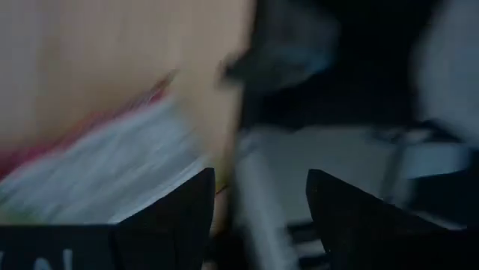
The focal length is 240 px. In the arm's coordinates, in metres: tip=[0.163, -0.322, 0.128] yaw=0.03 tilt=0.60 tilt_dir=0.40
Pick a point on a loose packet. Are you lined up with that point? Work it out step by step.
Loose packet: at (97, 162)
Going straight down, the gripper lands at: (172, 140)
Offset right in the image ≈ -0.061 m
Offset up in the image ≈ -0.012 m
Image right, in the arm's axes = (cos(yaw), sin(yaw)) = (cos(0.03), sin(0.03)) = (1.000, 0.030)
Image up, in the arm's axes = (-sin(yaw), cos(yaw)) = (-0.030, 1.000)
Move = offset right * image right + offset up * image up = -0.061 * (1.000, 0.030) + (-0.012) * (-0.030, 1.000) = (-0.061, -0.014) m
Target = tip + move = (0.163, -0.322) + (-0.061, -0.014) = (0.102, -0.336) m
Length of the move = sqrt((-0.061)^2 + (-0.014)^2) = 0.063 m
Lined up (within 0.02 m)? 0.063 >= 0.02, so no
